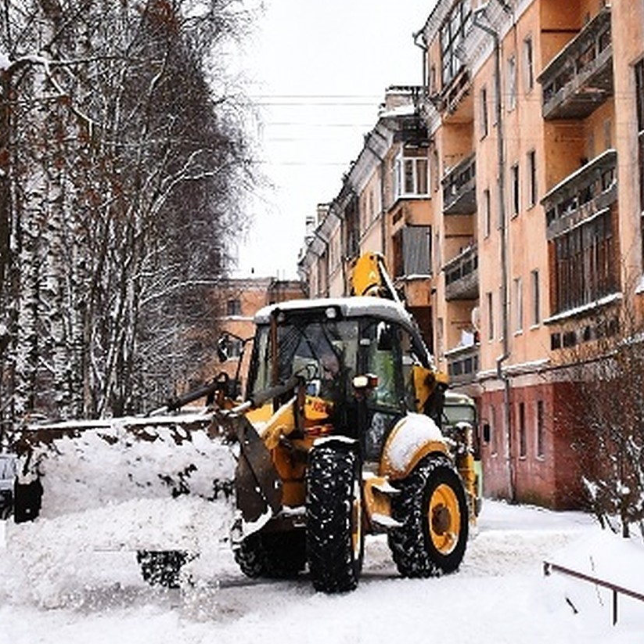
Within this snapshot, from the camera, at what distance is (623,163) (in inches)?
1019

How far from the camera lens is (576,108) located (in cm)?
3051

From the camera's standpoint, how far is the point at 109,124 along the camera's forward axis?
81.6 ft

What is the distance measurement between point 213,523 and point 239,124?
18.3 m

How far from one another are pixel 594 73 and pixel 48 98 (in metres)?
15.0

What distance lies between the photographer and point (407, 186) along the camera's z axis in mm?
48369

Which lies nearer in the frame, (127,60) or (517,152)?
(127,60)

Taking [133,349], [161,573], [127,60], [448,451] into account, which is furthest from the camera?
[133,349]

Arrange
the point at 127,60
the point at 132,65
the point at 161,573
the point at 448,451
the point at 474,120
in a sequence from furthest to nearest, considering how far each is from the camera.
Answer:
the point at 474,120, the point at 132,65, the point at 127,60, the point at 448,451, the point at 161,573

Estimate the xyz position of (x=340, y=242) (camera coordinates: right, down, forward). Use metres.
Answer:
(0.97, -4.07, 69.13)

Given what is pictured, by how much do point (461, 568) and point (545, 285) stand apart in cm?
1832

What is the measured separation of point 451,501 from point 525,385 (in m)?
20.4

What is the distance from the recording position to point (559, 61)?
1184 inches

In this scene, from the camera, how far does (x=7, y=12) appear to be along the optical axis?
18.5m

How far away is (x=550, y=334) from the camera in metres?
31.8

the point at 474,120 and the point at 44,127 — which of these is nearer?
the point at 44,127

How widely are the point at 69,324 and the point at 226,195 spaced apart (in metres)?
8.10

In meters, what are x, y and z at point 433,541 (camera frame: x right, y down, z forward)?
(1.13, 2.25, 13.72)

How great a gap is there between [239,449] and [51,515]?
5.74ft

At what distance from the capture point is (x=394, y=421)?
14444mm

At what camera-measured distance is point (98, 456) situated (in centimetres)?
1175

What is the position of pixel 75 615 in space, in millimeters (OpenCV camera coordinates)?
(-2034, 2422, 11047)

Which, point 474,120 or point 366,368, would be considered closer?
point 366,368
